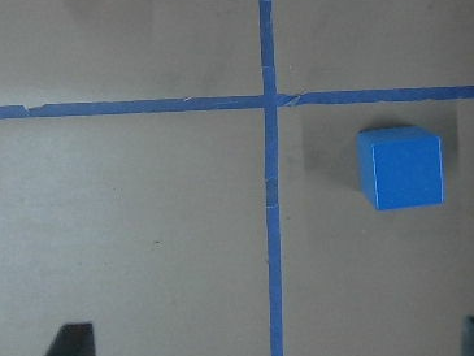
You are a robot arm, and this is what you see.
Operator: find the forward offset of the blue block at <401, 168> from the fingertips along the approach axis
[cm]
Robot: 26.1
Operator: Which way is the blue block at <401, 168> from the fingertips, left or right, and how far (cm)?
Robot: 10.7 right
